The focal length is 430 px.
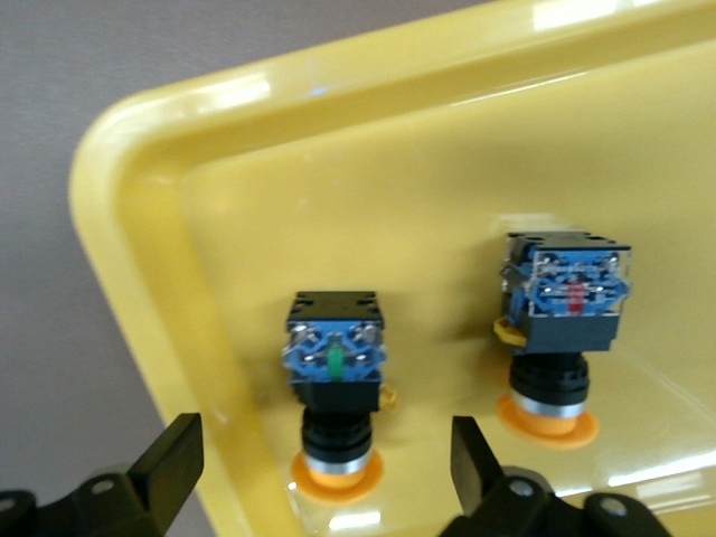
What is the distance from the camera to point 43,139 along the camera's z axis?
0.157 metres

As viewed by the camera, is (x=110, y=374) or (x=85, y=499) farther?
(x=110, y=374)

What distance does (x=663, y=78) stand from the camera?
0.512ft

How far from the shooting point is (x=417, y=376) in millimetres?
191

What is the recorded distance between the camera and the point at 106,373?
0.187 meters

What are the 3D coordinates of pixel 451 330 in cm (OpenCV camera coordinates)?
(3.9, 2.6, 18.4)

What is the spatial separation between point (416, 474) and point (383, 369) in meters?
0.060

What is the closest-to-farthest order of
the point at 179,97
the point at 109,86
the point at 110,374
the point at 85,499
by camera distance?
the point at 85,499, the point at 179,97, the point at 109,86, the point at 110,374

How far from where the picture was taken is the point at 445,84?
0.142 m

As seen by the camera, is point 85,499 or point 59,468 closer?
point 85,499

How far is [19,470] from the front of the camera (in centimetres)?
20.1

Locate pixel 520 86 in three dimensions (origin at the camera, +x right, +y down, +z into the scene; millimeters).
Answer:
(58, -66, 155)

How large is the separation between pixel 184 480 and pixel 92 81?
13.9 cm

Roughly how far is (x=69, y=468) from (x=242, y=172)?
164mm

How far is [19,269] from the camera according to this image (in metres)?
0.172

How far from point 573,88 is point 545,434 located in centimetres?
12.9

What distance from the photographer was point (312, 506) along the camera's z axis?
21.1 cm

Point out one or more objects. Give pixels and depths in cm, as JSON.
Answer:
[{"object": "yellow-capped button", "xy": [336, 387], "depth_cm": 15.7}, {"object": "yellow tray", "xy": [449, 144], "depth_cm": 16.1}]
